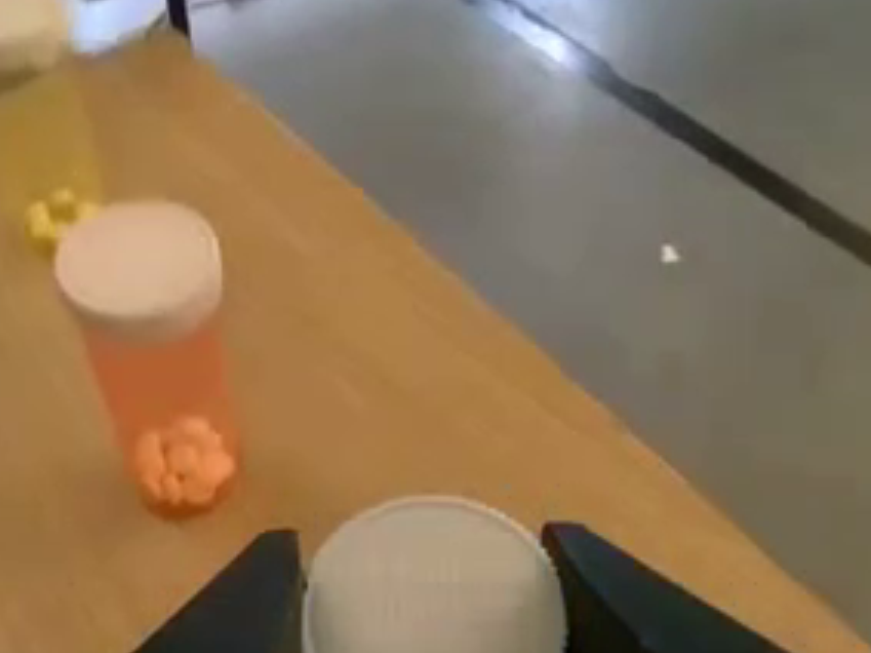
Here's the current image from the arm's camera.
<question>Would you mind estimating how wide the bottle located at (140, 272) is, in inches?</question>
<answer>0.9in</answer>
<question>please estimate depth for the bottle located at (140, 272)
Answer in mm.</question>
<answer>158mm</answer>
